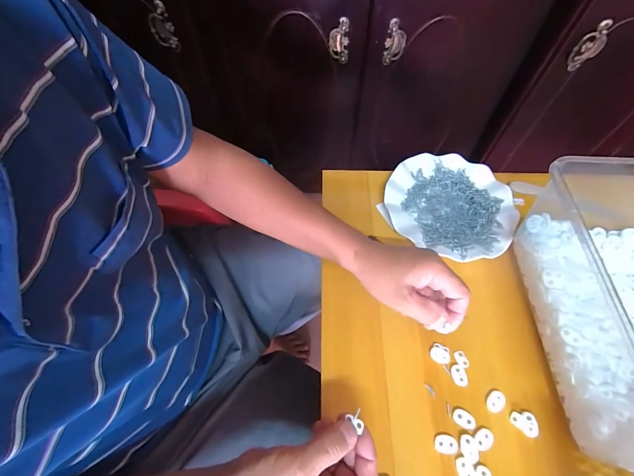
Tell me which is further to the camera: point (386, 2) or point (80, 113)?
point (386, 2)

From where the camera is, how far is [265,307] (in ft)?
1.69

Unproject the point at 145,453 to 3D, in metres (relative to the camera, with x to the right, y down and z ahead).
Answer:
(-0.197, 0.247, 0.364)

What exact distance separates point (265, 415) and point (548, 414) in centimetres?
33.6

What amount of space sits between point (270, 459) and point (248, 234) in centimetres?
34.4

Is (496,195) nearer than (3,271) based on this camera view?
No

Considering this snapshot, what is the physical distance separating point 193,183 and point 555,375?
45.7cm

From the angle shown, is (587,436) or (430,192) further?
(430,192)

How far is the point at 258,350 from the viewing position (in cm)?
49.3

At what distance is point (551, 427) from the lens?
0.34 metres

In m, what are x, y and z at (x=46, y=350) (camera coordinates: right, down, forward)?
(-0.182, 0.076, 0.213)

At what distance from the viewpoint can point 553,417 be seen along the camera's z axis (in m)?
0.34

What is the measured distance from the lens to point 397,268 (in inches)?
12.96

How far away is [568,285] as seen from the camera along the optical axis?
37.3 centimetres

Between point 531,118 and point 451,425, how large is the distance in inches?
27.58

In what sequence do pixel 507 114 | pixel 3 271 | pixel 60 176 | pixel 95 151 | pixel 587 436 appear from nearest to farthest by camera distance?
1. pixel 3 271
2. pixel 60 176
3. pixel 95 151
4. pixel 587 436
5. pixel 507 114

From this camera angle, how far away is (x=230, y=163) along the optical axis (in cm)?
37.0

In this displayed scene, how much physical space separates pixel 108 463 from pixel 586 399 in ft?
1.64

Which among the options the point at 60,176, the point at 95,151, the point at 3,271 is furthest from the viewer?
the point at 95,151

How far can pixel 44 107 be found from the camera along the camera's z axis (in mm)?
205

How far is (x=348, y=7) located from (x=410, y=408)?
2.274 ft

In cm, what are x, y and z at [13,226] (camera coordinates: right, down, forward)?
(-16.6, -0.6, 17.3)

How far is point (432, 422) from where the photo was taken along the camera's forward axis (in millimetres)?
342
